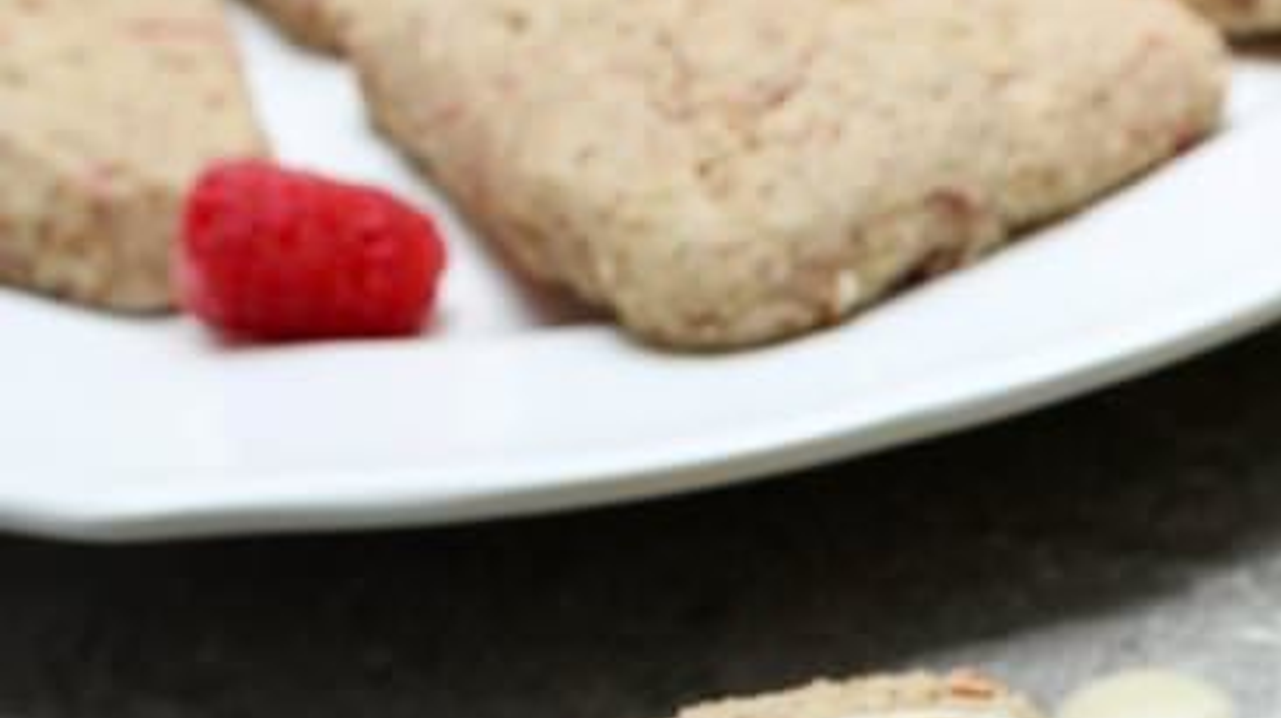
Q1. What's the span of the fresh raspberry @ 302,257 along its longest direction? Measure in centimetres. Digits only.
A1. 2.4

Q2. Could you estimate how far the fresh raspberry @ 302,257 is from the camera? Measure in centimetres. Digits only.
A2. 43.5

